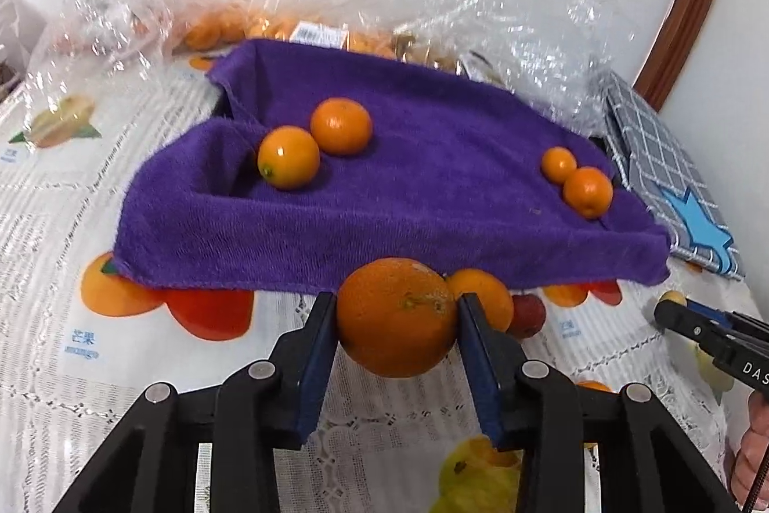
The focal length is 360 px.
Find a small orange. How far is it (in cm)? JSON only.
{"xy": [339, 123], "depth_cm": 21.5}
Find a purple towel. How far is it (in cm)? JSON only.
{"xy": [449, 189], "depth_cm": 24.2}
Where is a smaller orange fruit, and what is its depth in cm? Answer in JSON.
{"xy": [588, 189], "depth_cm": 25.2}
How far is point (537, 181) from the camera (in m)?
0.28
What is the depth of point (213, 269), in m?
0.14
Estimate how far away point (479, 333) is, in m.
0.09
